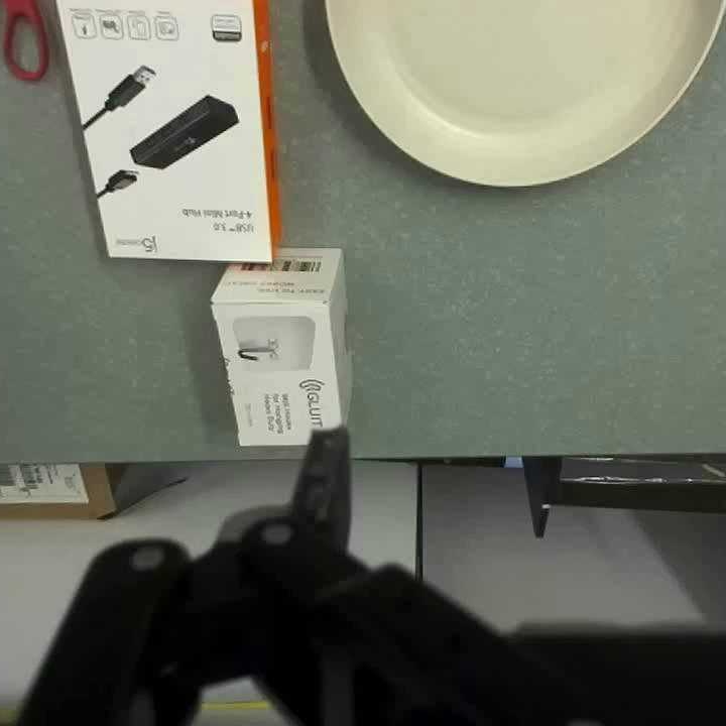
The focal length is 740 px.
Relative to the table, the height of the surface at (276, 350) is 91 millimeters.
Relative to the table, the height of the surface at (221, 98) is 41 millimeters.
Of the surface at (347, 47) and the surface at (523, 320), the surface at (347, 47) is higher.
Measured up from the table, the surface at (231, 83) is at 41 millimeters.
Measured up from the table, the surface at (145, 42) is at 40 millimeters.
